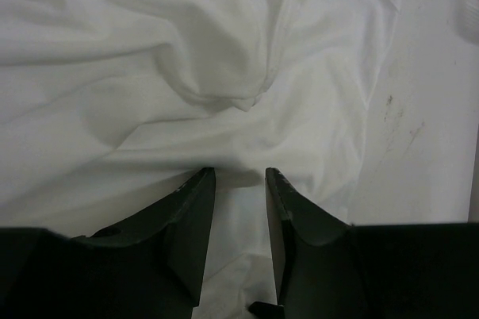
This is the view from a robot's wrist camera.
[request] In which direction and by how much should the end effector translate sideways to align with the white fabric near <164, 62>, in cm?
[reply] 3.0 to the left
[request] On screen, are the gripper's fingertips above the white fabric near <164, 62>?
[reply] no
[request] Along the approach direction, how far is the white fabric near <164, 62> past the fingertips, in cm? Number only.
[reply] 2.6
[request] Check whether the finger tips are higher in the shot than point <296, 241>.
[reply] yes
